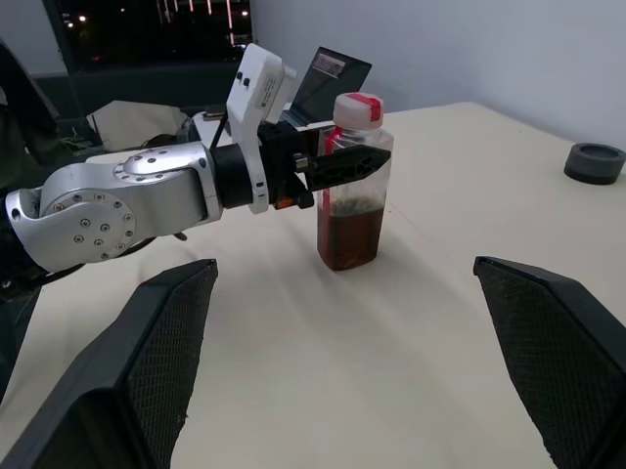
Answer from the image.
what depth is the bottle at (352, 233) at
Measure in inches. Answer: around 14.1 inches
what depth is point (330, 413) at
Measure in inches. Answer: around 9.8 inches
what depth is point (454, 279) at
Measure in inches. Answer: around 14.2 inches
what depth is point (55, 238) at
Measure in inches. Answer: around 9.6 inches
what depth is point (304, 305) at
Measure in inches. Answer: around 13.1 inches
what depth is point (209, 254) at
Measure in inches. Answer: around 15.4 inches
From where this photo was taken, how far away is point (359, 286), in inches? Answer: around 13.9 inches
